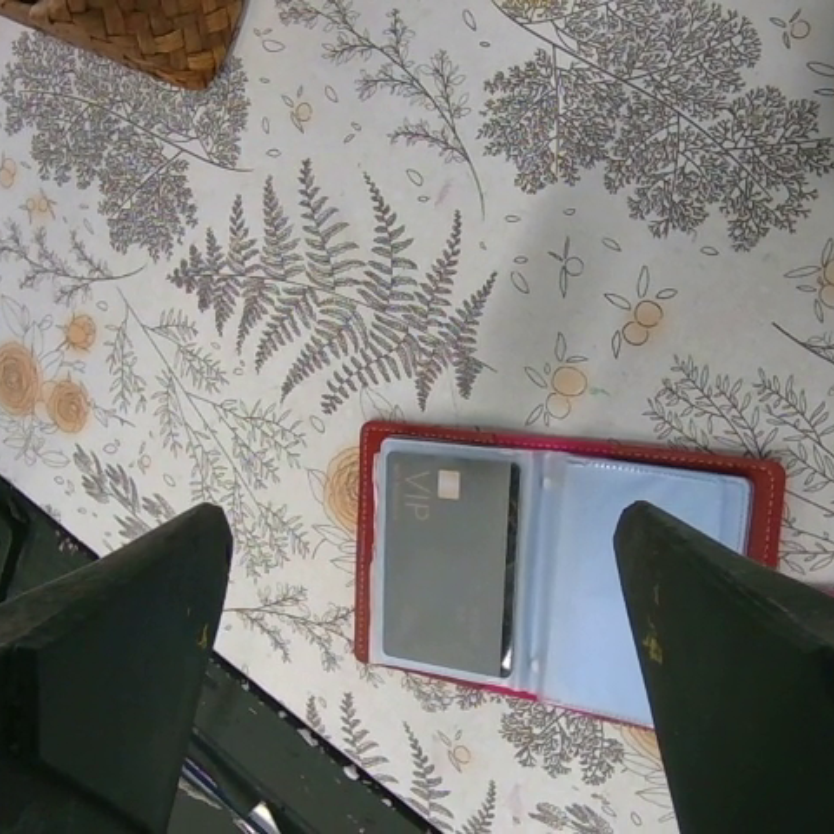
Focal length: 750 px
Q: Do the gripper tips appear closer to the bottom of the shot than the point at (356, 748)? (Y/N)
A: N
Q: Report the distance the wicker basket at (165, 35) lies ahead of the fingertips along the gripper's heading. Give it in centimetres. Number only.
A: 25.3
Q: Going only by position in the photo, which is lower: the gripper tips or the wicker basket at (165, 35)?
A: the gripper tips
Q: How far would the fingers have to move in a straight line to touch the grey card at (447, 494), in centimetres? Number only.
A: 14.2
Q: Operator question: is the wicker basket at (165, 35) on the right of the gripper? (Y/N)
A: N
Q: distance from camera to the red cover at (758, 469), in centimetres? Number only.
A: 25.1
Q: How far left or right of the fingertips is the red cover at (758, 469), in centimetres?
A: 11.2 to the right
